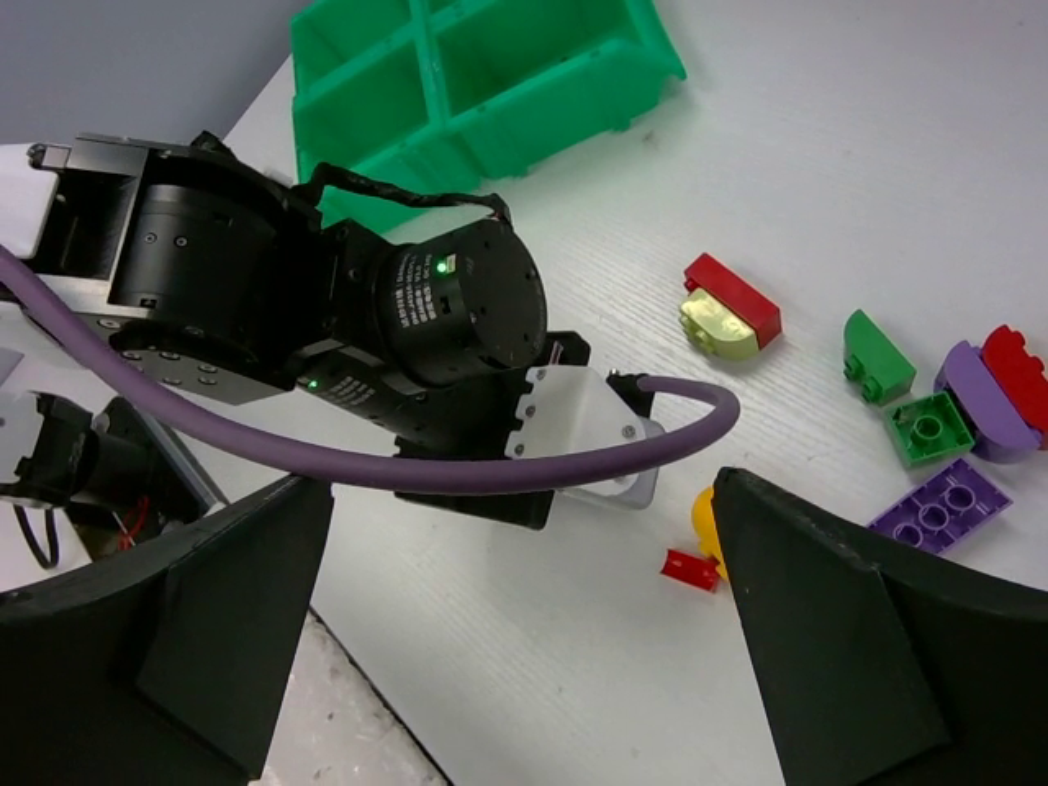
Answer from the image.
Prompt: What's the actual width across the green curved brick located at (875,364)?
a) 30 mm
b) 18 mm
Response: a

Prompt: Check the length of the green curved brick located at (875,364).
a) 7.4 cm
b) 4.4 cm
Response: b

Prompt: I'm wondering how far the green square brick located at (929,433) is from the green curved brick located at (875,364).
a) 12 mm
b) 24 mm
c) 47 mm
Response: c

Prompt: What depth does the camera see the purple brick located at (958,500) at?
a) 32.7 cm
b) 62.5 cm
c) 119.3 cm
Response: a

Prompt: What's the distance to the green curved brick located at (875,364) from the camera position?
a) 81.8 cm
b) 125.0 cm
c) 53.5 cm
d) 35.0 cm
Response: d

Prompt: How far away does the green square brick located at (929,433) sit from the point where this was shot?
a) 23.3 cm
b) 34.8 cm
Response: b

